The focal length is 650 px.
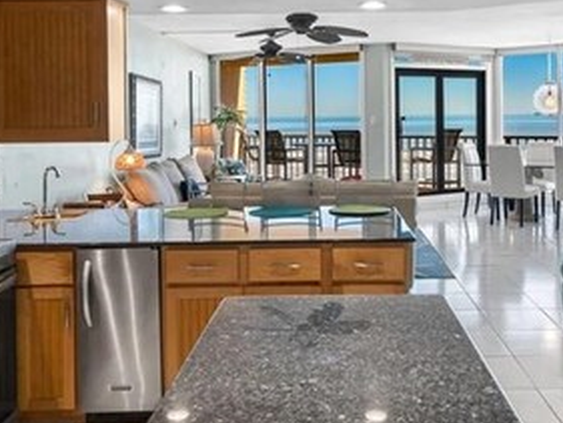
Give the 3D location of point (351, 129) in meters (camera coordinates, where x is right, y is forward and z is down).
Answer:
(1.05, 9.54, -1.23)

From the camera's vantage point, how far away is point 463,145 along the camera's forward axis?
29.4 ft

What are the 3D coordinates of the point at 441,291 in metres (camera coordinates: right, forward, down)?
(1.27, 5.18, 0.62)

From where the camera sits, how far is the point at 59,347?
3.17m

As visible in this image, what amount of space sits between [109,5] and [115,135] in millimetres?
685

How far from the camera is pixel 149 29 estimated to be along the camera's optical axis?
7.01 m

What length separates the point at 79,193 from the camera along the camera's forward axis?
5719 millimetres

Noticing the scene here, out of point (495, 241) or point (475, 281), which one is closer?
point (475, 281)

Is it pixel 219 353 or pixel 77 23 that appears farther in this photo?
pixel 77 23

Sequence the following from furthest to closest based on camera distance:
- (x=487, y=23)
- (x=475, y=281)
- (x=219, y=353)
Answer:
(x=487, y=23) > (x=475, y=281) > (x=219, y=353)

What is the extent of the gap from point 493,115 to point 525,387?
22.1 ft

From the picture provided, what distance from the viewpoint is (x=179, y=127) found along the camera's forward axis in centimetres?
850

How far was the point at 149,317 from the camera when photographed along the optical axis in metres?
3.14

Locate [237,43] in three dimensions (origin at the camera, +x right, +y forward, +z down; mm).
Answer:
(-577, 8543, -2244)

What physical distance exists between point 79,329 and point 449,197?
7.36 metres

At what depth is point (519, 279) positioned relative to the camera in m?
5.53

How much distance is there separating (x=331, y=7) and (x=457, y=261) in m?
3.14

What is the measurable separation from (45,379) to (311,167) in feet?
22.8

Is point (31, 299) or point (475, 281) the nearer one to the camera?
point (31, 299)

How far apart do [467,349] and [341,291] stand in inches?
61.1

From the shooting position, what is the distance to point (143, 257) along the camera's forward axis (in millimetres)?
3099

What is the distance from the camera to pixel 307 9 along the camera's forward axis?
4136 millimetres

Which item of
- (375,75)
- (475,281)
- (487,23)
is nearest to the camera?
(475,281)
